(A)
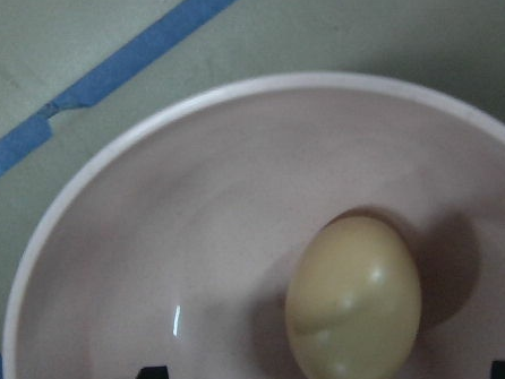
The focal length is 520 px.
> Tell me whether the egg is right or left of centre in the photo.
right
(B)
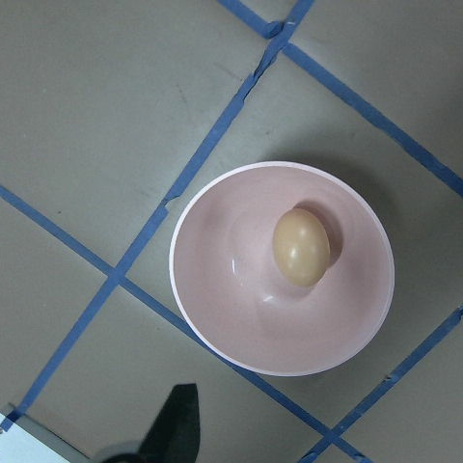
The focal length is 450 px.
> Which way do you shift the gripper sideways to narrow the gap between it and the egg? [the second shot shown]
left
